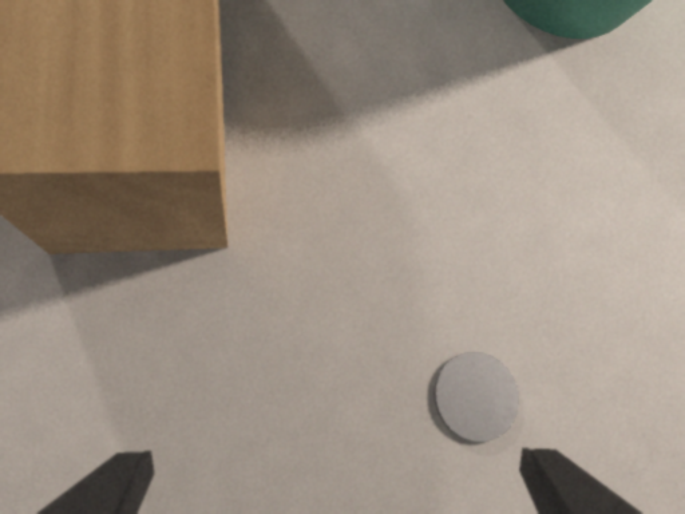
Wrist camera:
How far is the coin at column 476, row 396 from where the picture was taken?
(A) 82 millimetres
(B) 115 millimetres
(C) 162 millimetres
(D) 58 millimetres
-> (C) 162 millimetres
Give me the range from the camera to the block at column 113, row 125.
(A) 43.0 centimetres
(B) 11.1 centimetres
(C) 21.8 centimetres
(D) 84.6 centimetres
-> (B) 11.1 centimetres
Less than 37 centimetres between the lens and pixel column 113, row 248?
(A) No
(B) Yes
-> (B) Yes
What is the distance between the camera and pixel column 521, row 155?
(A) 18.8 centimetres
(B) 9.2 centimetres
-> (A) 18.8 centimetres
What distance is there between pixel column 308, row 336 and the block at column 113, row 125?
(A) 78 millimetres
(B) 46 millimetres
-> (A) 78 millimetres
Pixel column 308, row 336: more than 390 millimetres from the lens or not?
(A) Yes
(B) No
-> (B) No
